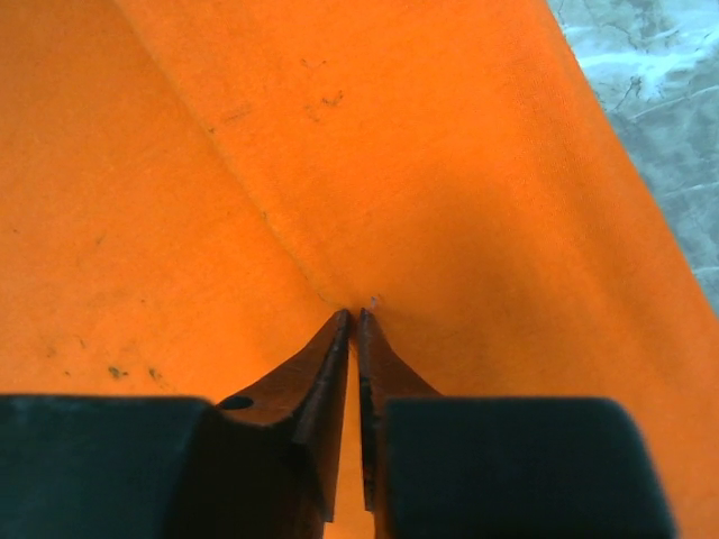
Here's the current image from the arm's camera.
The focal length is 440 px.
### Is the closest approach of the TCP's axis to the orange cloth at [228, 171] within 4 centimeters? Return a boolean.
False

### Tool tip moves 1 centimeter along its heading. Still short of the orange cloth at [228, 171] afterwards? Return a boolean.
True

